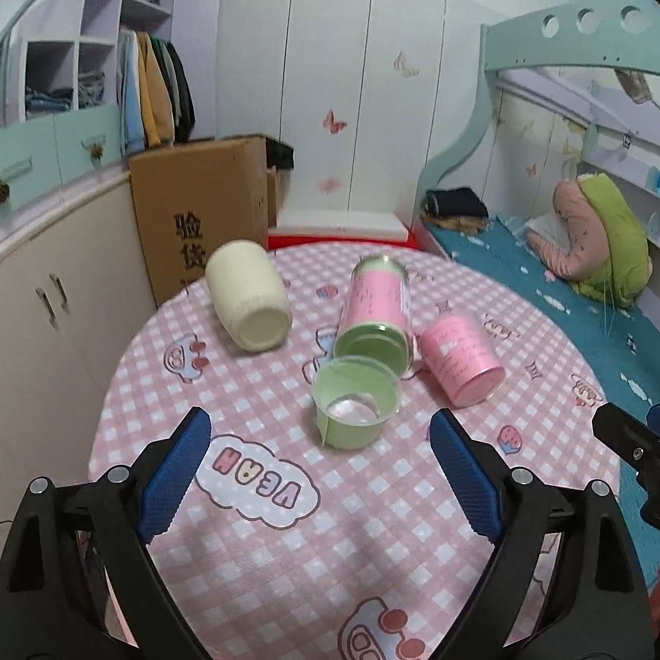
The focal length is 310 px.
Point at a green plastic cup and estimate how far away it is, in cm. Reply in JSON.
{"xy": [355, 393], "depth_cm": 25.0}
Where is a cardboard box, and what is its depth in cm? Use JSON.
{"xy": [199, 195], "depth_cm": 90.8}
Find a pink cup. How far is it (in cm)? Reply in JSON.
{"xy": [456, 349], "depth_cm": 24.6}
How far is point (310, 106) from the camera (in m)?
1.29
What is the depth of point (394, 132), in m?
1.38
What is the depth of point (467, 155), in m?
1.40
